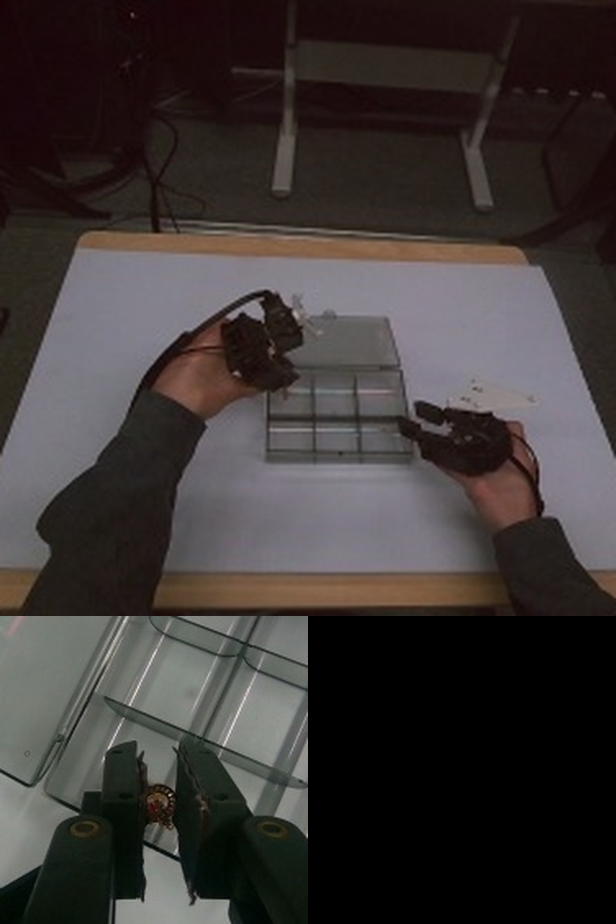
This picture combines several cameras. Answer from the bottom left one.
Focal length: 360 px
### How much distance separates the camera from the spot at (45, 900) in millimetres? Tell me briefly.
Depth: 55 millimetres.

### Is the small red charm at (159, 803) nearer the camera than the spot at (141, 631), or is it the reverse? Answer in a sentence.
The nearer one is the small red charm at (159, 803).

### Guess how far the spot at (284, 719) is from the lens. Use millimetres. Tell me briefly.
Approximately 216 millimetres.

